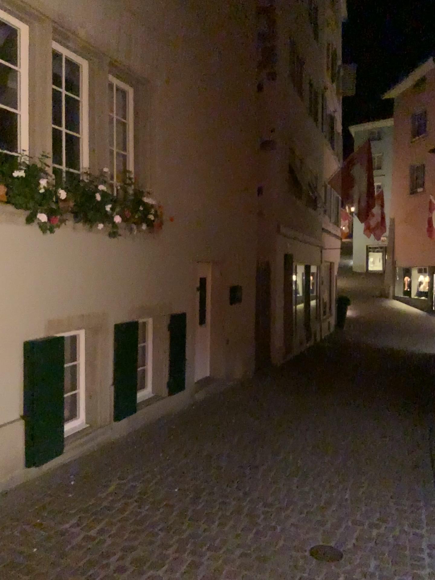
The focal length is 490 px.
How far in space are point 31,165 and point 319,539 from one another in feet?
11.1

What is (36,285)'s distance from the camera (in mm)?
4031

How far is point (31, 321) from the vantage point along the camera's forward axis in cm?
402

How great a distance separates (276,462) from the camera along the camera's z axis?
14.6ft

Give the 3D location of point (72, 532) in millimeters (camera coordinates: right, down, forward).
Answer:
(-924, 1596, 3115)

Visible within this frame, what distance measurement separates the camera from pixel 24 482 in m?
3.82

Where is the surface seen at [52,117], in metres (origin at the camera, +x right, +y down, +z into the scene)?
(-1.44, -1.46, 4.26)

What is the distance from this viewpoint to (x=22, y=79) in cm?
386

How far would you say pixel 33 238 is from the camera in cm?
395

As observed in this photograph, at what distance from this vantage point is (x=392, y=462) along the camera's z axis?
4.55m

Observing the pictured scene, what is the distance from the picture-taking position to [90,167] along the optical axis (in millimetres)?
4789

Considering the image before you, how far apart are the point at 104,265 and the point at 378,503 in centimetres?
322

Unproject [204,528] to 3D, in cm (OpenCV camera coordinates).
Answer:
(-8, 161, 321)

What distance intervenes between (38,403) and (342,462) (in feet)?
9.04

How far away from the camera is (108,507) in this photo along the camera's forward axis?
3479 millimetres

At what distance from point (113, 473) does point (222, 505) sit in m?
1.06
